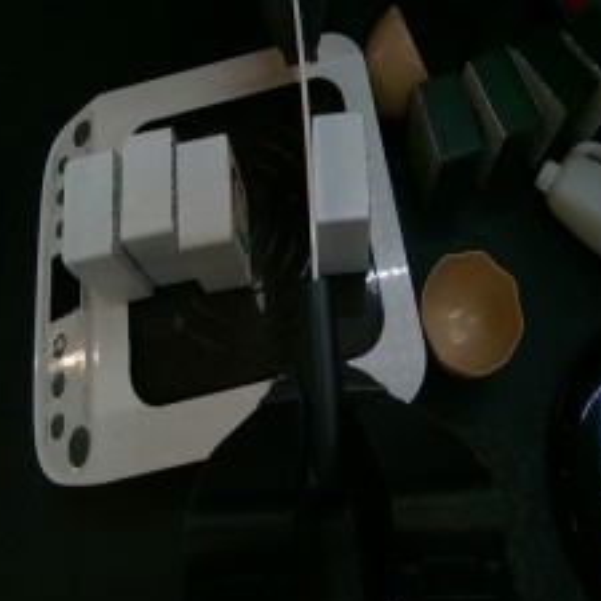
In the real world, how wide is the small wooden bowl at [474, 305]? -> roughly 4.2 centimetres
